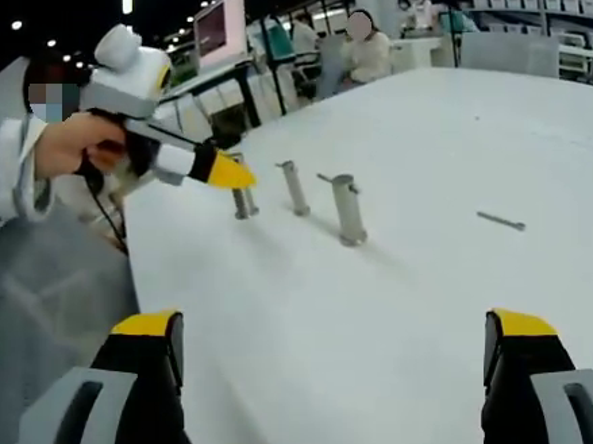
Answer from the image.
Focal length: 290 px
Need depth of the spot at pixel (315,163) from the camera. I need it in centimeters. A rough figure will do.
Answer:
43 cm.
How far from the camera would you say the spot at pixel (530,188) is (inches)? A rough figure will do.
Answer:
10 in.
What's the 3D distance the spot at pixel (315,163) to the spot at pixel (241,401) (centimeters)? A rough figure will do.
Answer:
35 cm.
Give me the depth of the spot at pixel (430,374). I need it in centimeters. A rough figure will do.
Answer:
14 cm.
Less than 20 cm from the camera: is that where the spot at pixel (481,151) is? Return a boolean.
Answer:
False
